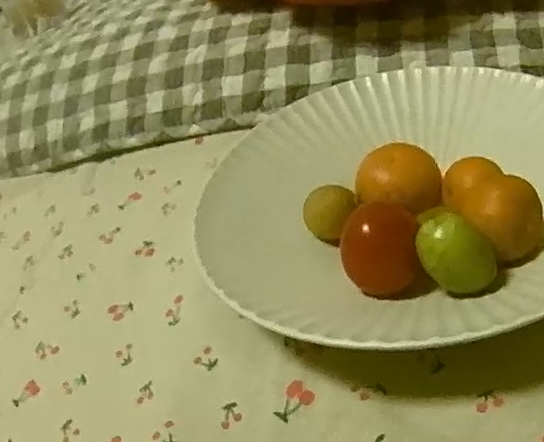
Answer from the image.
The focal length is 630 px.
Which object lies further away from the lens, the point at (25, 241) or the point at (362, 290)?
The point at (25, 241), by depth.
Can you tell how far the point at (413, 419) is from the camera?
8.8 inches.
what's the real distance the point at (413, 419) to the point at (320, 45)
roughly 11.0 inches
